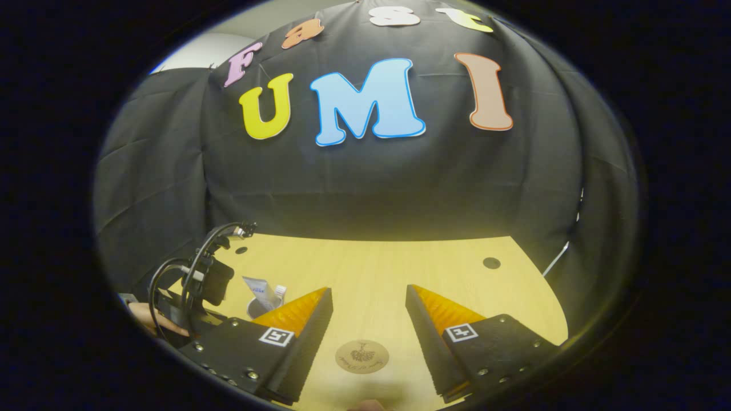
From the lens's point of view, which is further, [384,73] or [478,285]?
[384,73]

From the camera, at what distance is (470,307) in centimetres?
30.3

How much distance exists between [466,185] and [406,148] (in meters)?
0.216

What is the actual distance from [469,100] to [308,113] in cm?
53.8

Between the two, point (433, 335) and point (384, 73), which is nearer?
point (433, 335)

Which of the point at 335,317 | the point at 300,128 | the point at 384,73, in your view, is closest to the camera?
the point at 335,317

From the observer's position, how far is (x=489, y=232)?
1.716 ft

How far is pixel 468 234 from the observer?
1.803 ft

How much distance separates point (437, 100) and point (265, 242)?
2.652 feet

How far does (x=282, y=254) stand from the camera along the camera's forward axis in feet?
1.846

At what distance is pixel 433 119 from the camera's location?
1.392 feet

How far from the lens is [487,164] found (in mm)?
429

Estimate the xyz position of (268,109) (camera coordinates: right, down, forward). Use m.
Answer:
(-0.413, -0.494, 0.594)

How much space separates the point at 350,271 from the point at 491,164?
53.0 centimetres

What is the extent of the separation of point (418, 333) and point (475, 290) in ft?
1.187

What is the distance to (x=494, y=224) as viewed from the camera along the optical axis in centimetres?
50.3

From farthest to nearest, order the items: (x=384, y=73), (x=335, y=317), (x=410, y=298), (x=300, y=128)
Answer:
(x=300, y=128), (x=384, y=73), (x=335, y=317), (x=410, y=298)

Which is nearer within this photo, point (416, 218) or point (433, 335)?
point (433, 335)

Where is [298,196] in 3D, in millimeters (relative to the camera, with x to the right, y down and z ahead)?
(-262, -67, 689)

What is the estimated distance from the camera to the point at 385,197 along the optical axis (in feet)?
1.921

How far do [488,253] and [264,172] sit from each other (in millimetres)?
906

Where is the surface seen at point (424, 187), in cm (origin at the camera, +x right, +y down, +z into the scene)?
(17.6, -8.0, 52.9)

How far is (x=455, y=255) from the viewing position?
49.0 centimetres
